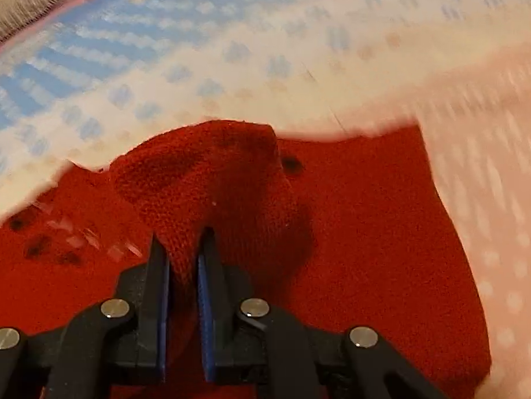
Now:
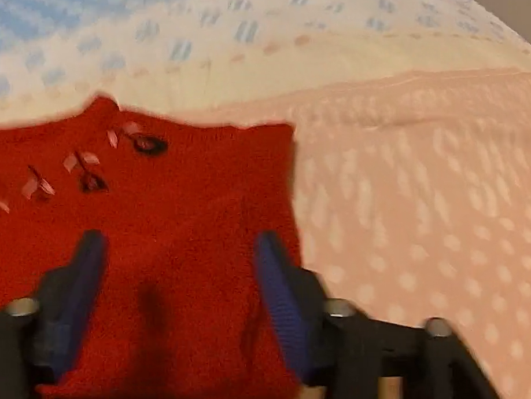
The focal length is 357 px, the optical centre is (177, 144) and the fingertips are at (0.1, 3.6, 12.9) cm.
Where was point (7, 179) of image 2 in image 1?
[131, 221]
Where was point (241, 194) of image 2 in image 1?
[390, 199]
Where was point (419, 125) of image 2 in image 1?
[520, 102]
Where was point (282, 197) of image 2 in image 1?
[432, 195]
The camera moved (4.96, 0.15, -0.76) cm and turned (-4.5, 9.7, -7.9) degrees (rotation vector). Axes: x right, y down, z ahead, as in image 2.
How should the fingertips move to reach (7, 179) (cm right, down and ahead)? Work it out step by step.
Match in image 1: (131, 221)
Lens distortion: too large to triangulate
Depth ≈ 25.9 cm
Right of the camera ≈ -13.5 cm
Down from the camera ≈ 2.8 cm
From the fingertips = (right, down, depth) - fingertips = (-13.5, 2.8, 25.9) - (0.1, 3.6, 12.9) = (-13.6, -0.8, 13.0) cm
Between the fingers? no
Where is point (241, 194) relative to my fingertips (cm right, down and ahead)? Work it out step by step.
Match in image 1: (390, 199)
Lens distortion: too large to triangulate
Depth ≈ 19.5 cm
Right of the camera = (x - centre x) × depth / focal length = (241 - 177) × 19.5 / 357 = 3.5 cm
Down from the camera = (y - centre y) × depth / focal length = (194 - 144) × 19.5 / 357 = 2.7 cm
From the fingertips = (right, down, depth) - fingertips = (3.5, 2.7, 19.5) - (0.1, 3.6, 12.9) = (3.4, -0.9, 6.6) cm
Between the fingers? no
